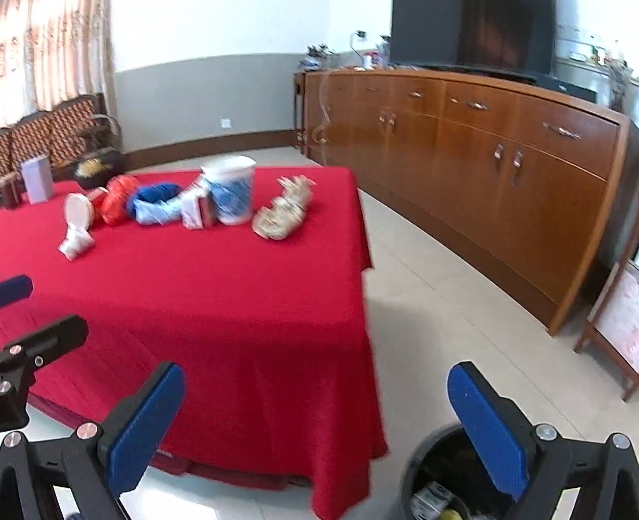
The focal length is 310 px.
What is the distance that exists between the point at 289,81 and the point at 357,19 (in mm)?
895

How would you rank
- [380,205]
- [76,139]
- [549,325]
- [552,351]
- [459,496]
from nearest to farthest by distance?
[459,496] → [552,351] → [549,325] → [380,205] → [76,139]

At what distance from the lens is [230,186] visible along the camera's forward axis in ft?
1.32

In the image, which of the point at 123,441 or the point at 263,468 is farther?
the point at 263,468

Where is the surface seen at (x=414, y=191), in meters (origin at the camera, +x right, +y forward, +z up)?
(0.454, 1.436, 0.333)

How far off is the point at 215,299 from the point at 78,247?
0.27m

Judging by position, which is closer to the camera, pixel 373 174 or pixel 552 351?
pixel 552 351

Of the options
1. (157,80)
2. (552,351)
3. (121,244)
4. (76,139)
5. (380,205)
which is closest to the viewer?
(121,244)

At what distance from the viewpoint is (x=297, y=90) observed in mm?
2613

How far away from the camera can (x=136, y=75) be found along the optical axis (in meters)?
2.06

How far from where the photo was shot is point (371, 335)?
86.3cm

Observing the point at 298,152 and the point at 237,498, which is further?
the point at 298,152

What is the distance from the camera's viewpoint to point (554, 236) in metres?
0.80

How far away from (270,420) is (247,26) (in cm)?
304.4

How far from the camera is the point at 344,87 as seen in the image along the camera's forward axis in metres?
1.78

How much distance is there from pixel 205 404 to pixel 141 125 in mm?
2854

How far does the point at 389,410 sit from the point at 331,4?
3297 mm

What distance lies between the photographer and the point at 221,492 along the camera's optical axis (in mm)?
465

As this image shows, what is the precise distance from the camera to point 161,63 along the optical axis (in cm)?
210.1

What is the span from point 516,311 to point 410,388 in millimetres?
559

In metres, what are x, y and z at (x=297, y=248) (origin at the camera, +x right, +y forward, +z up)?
(-0.026, 0.370, 0.013)

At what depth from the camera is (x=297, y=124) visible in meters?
2.81

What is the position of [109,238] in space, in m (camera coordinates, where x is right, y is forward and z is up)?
(-0.325, 0.405, 0.037)
